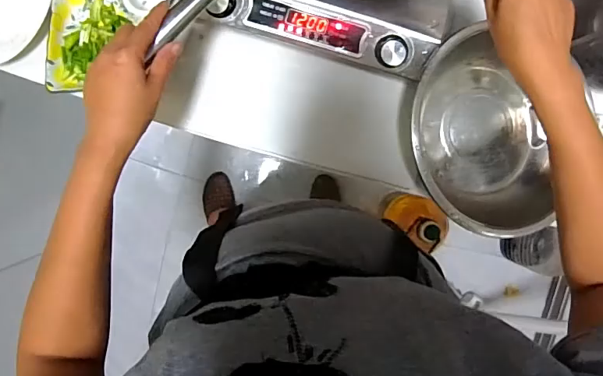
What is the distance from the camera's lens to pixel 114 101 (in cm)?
40.2

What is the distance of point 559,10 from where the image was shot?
348 mm

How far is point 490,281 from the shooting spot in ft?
4.895

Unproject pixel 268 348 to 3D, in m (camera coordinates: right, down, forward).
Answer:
(-0.022, 0.099, 0.282)

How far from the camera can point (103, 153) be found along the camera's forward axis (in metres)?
0.398

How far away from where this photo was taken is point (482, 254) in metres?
1.481

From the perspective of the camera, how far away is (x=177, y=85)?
63.4cm

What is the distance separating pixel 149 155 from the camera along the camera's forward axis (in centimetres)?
144.2

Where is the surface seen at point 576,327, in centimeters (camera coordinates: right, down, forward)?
(24.3, 14.0, 37.7)

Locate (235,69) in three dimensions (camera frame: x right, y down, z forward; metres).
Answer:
(-0.092, -0.159, 0.636)

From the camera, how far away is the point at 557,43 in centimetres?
34.5

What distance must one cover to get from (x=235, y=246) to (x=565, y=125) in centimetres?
30.3

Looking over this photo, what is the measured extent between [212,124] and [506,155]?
42.7cm

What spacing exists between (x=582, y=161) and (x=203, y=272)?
336 mm

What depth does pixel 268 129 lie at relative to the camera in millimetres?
645
